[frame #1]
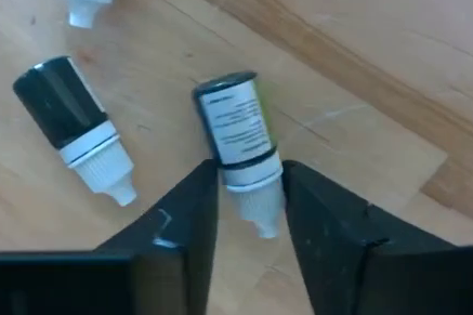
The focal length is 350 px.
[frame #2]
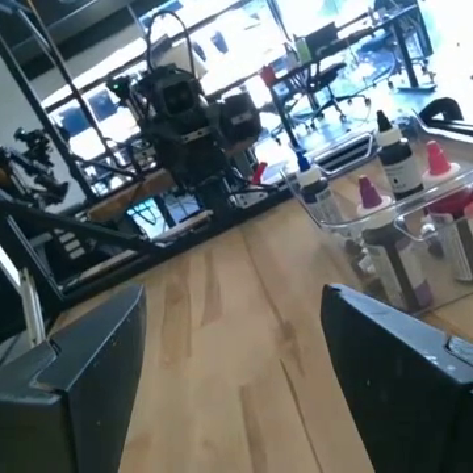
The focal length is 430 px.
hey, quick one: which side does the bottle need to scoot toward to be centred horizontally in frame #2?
left
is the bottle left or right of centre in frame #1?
left
